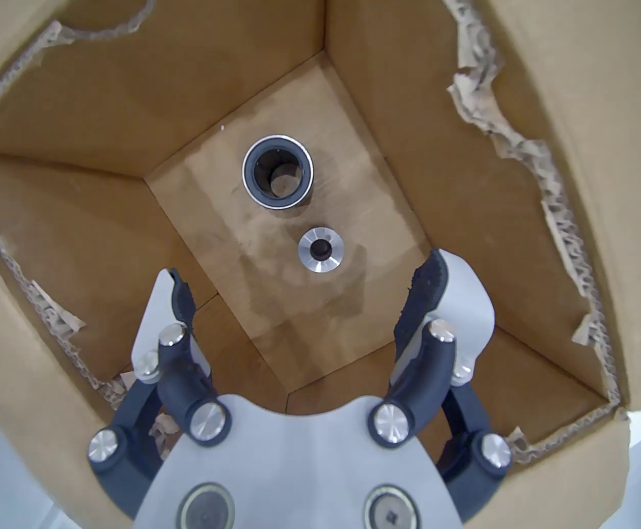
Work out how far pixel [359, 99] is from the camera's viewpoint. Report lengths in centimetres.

20.3

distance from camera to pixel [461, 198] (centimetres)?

15.2

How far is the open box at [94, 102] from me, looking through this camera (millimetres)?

121

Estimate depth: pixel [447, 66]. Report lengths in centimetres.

9.9

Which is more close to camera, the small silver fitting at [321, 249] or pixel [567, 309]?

pixel [567, 309]

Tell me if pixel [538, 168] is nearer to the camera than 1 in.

no

